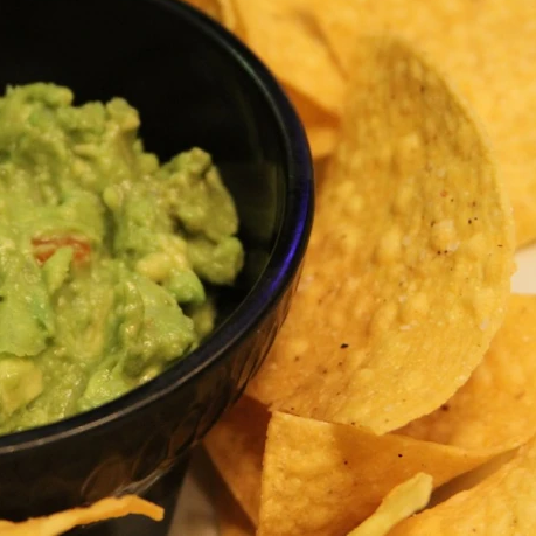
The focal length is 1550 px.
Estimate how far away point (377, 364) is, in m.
0.259
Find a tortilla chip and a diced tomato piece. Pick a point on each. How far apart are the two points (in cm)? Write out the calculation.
Tortilla chip: pixel (395, 257), depth ≈ 27.2 cm
Diced tomato piece: pixel (57, 244), depth ≈ 25.3 cm
Offset in the image plane ≈ 5.9 cm
Depth offset = 27.2 - 25.3 = 1.9 cm
Total distance = sqrt(offset in the image plane^2 + depth offset^2) = sqrt(5.9^2 + 1.9^2) = 6.2 cm
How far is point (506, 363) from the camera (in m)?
0.281
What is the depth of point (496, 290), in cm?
25.3
